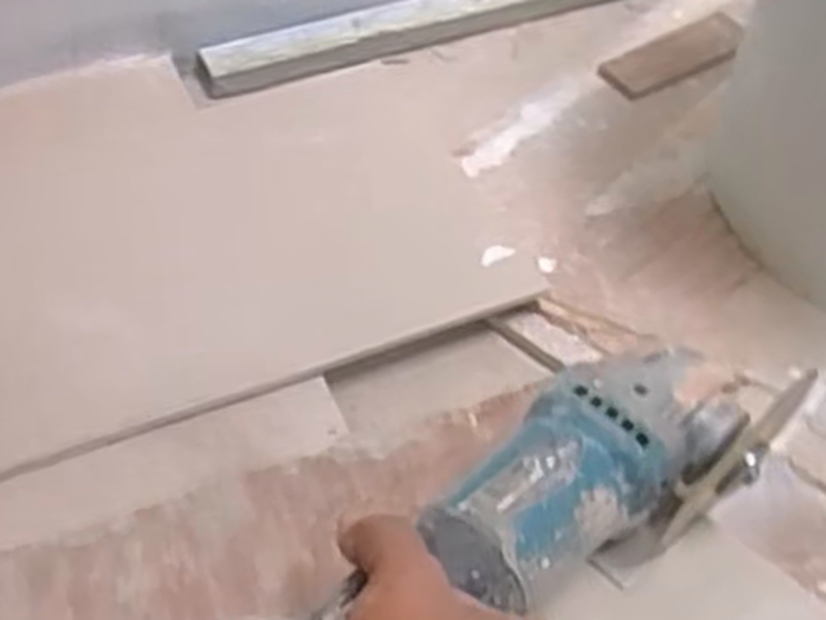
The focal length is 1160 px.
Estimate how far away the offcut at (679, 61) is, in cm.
80.6
